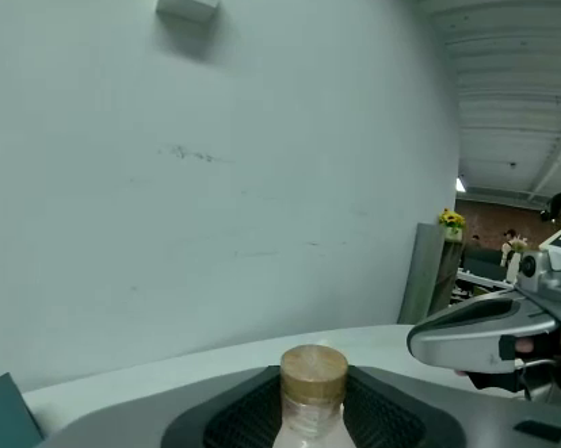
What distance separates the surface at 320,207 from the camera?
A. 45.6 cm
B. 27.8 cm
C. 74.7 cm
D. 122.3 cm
A
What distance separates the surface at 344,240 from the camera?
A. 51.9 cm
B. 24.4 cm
A
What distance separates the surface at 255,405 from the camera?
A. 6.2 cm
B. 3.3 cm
A
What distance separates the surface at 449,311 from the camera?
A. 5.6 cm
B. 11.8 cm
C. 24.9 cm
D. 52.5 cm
B
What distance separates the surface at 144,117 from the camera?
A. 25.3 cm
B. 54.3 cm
A
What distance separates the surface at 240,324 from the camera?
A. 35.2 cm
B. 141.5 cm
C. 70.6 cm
A
